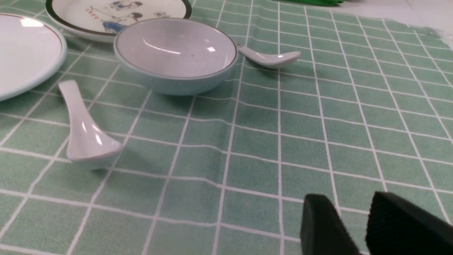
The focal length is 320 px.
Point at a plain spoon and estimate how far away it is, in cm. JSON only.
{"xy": [274, 61], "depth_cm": 40.3}
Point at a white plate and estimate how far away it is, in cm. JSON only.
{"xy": [33, 49], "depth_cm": 36.6}
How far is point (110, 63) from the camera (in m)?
0.38
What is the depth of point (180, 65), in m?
0.39
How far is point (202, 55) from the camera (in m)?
0.39
